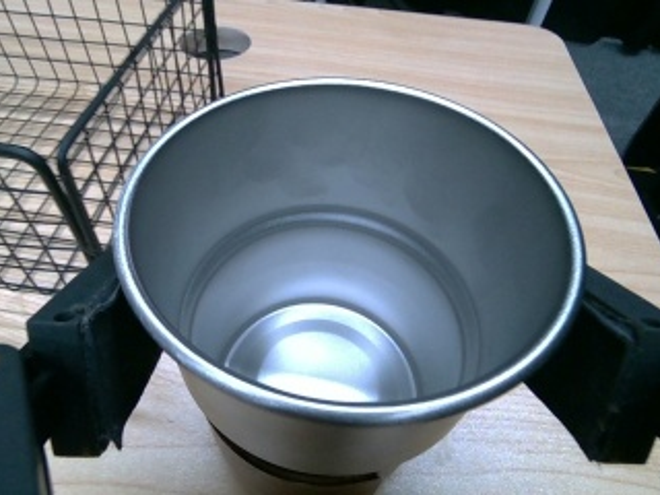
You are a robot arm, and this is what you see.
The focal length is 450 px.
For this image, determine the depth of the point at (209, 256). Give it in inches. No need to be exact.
4
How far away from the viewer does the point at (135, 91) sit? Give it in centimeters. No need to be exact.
26
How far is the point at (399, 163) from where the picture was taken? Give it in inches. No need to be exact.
4
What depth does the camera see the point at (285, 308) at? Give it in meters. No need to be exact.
0.13
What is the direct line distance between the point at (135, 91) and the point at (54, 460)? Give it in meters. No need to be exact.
0.21
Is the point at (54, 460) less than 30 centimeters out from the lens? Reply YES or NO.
YES
